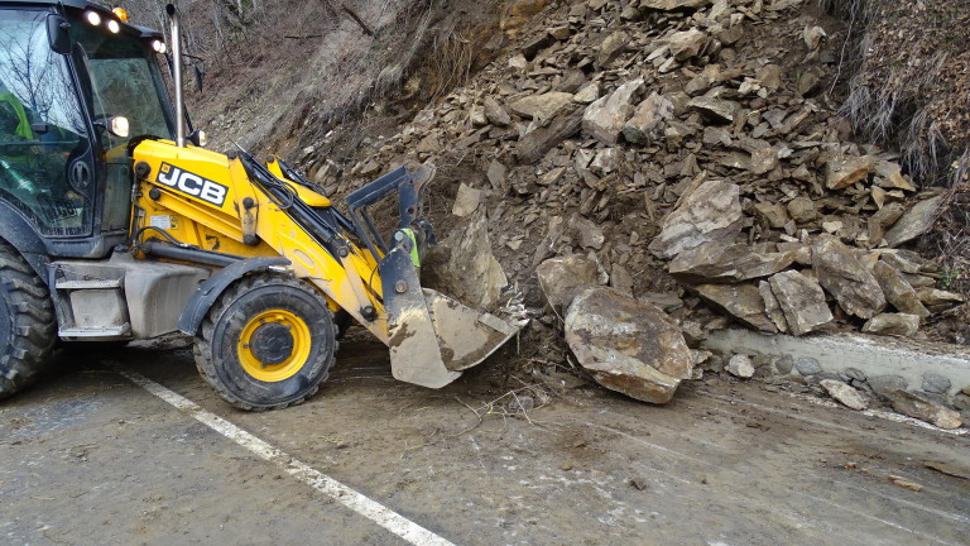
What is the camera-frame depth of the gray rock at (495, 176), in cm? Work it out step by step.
Opposite edges: (495, 159), (495, 189)
Physical size parallel to the image plane ≈ 33.0 cm
Size in the image = 189 - 159 = 30 px
Focal length ≈ 650 px
Distance = focal length * physical size / size in the image = 650 * 33.0 / 30 = 715.0 cm
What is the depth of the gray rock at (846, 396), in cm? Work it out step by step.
Opposite edges: (819, 381), (868, 407)
Physical size parallel to the image plane ≈ 37.9 cm
Size in the image = sqrt((868 - 819)^2 + (407 - 381)^2) = 55 px
Distance = focal length * physical size / size in the image = 650 * 37.9 / 55 = 447.9 cm
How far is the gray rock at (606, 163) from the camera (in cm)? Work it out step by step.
Opposite edges: (589, 163), (622, 163)
Physical size parallel to the image plane ≈ 31.1 cm
Size in the image = 622 - 589 = 33 px
Distance = focal length * physical size / size in the image = 650 * 31.1 / 33 = 612.6 cm
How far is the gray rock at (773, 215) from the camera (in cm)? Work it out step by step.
Opposite edges: (755, 214), (787, 214)
Physical size parallel to the image plane ≈ 27.2 cm
Size in the image = 787 - 755 = 32 px
Distance = focal length * physical size / size in the image = 650 * 27.2 / 32 = 552.5 cm
